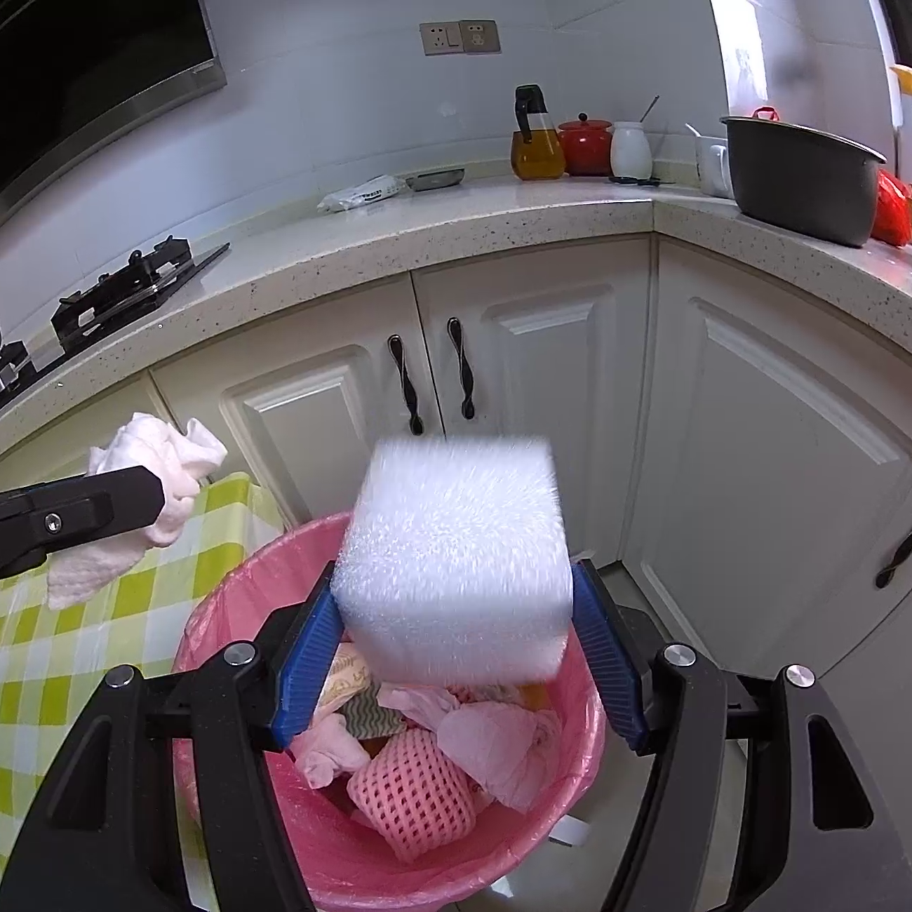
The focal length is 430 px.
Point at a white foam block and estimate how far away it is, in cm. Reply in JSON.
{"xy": [454, 577], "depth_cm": 10.3}
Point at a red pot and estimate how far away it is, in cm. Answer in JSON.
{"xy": [586, 140], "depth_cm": 60.0}
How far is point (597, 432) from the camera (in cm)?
60.4
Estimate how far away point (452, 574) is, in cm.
10.4
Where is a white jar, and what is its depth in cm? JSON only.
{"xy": [633, 159], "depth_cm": 54.4}
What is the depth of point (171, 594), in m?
0.327
